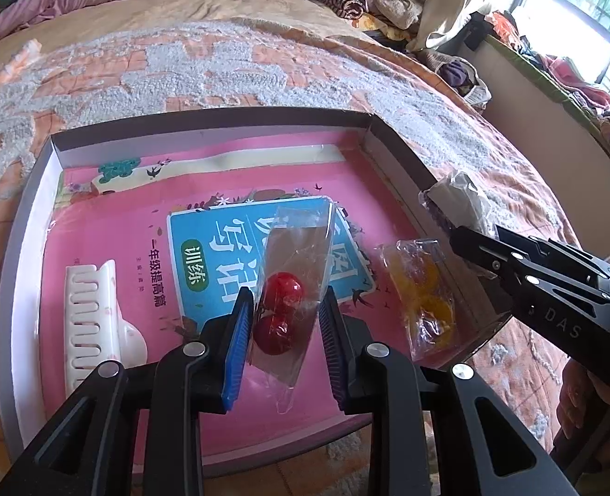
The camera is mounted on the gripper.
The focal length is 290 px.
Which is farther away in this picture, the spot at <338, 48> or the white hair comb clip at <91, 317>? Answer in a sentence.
Out of the spot at <338, 48> and the white hair comb clip at <91, 317>, the one further from the camera is the spot at <338, 48>.
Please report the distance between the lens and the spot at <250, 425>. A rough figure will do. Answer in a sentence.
Measured from the camera, the spot at <250, 425> is 12 centimetres away.
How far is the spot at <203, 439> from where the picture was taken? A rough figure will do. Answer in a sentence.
The spot at <203, 439> appears at a camera distance of 11 centimetres.
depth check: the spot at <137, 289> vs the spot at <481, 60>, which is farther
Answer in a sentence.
Of the two, the spot at <137, 289> and the spot at <481, 60>, the farther is the spot at <481, 60>.
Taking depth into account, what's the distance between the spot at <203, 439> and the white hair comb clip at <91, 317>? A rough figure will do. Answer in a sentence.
Measured point to point, the spot at <203, 439> and the white hair comb clip at <91, 317> are 8 centimetres apart.
